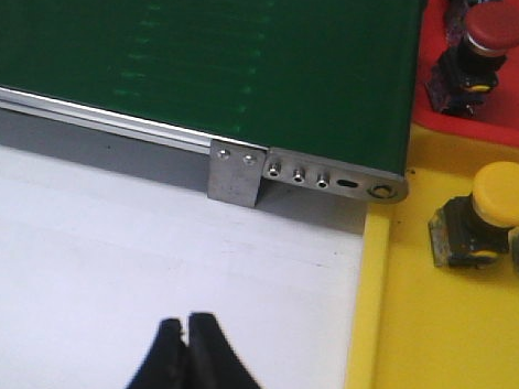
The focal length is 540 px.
With the gripper as reference, the red-capped push button at column 496, row 25 sits to the right.
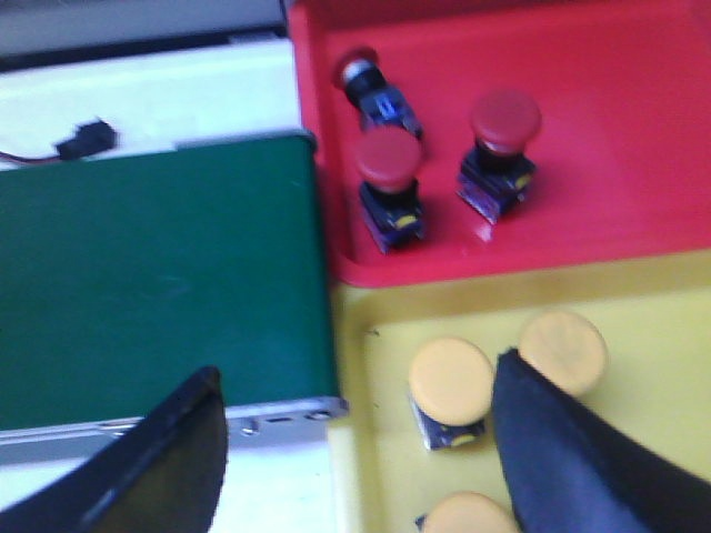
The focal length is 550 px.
With the gripper as reference, the red-capped push button at column 389, row 154 sits to the right.
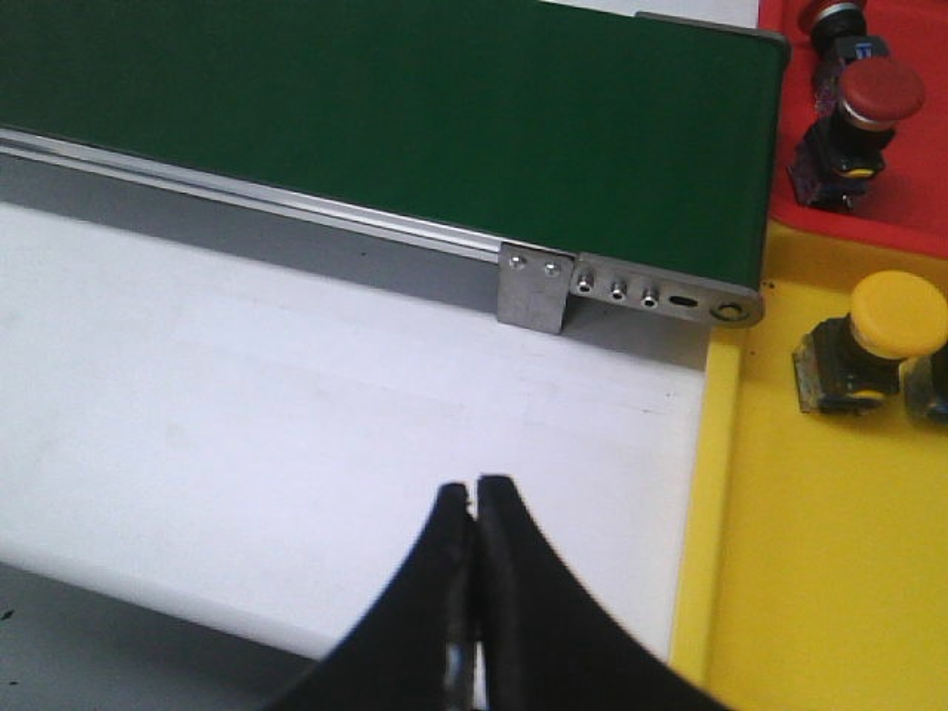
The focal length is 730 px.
With the gripper as reference, the yellow button at column 899, row 310 sits to the right.
